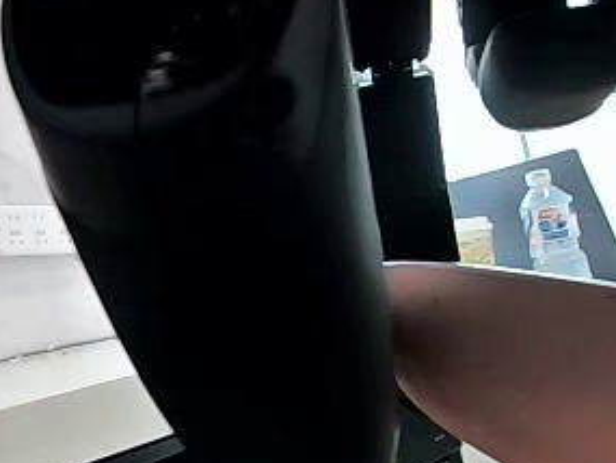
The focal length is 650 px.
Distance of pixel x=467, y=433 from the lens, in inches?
4.1 in

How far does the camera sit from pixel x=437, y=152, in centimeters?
13.6 cm

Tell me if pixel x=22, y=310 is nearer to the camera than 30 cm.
no

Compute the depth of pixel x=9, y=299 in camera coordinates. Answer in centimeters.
63.4 cm

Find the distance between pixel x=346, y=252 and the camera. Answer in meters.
0.063 m

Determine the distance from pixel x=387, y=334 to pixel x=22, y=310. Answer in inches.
25.3 in

